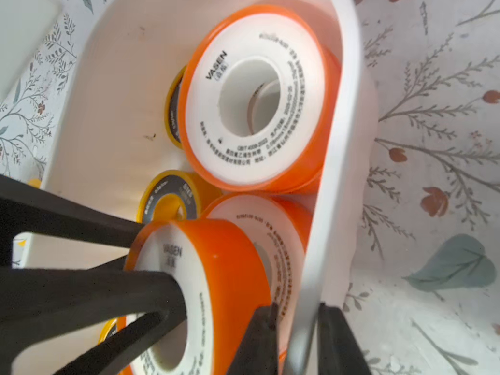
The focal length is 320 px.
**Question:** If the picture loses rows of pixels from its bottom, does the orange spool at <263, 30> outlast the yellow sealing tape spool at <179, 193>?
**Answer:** Yes

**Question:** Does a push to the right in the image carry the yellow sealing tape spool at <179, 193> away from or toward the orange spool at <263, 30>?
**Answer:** Toward

